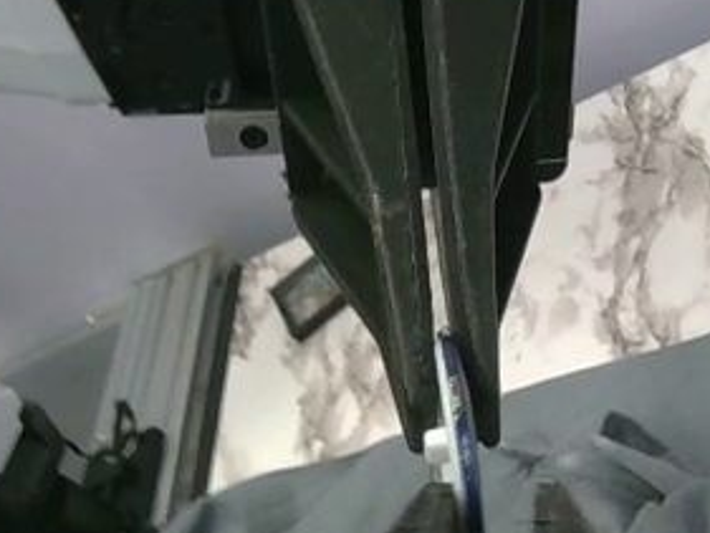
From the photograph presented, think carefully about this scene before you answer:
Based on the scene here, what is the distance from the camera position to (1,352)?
99.3cm

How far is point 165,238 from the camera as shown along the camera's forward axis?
2.954 ft

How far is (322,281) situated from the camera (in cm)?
76.2

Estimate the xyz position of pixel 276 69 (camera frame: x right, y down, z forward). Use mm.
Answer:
(-14, -37, 201)

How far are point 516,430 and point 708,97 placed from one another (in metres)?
0.274

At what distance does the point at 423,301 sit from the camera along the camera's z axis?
0.529ft

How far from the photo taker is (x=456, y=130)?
0.533ft

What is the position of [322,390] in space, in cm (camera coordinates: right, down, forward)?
(-2.1, 8.5, 68.9)

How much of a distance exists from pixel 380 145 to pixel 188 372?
0.654 metres

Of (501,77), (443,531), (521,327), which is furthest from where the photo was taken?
(521,327)

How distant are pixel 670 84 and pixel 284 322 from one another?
0.329 meters

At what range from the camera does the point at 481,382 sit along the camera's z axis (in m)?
0.159

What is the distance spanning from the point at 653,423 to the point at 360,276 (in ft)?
1.154

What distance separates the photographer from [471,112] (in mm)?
163

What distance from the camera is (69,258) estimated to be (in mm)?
922

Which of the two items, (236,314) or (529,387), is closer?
(529,387)

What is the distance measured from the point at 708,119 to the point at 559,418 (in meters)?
0.237

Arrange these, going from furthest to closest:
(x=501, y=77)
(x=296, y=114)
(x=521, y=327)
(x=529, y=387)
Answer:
(x=521, y=327) > (x=529, y=387) > (x=296, y=114) > (x=501, y=77)

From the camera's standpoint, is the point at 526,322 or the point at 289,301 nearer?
the point at 526,322

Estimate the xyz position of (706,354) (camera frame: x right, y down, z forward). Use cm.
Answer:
(18.8, 4.7, 51.3)

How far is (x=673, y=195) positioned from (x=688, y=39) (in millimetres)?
176

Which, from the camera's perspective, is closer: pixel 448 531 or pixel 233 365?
pixel 448 531

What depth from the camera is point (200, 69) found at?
30.3cm
